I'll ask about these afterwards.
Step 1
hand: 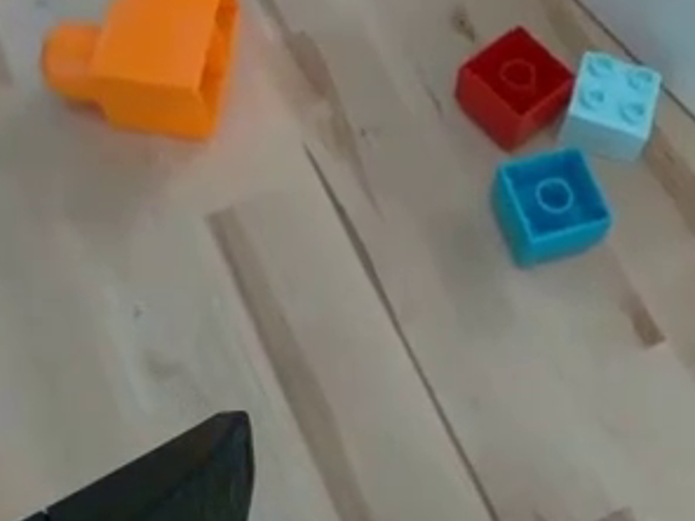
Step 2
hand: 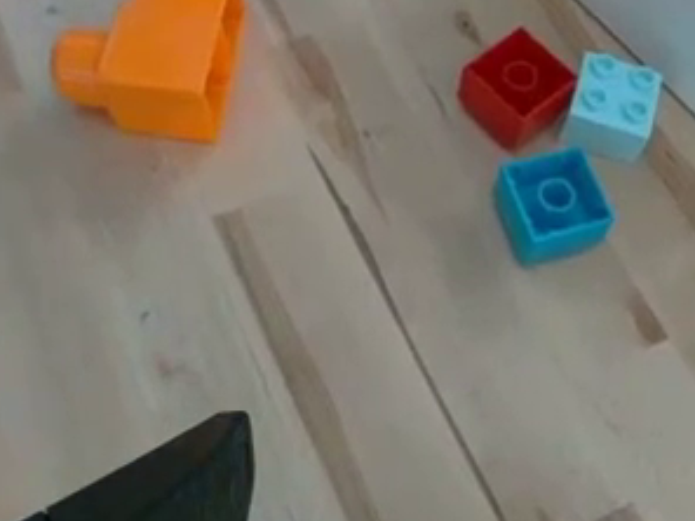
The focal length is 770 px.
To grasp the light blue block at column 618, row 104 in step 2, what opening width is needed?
Side to side, the width of the light blue block at column 618, row 104 in step 2 is about 31 millimetres.

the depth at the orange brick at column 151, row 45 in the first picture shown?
By my estimate, the orange brick at column 151, row 45 in the first picture shown is 260 millimetres from the camera.

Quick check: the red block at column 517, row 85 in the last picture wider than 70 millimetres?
No

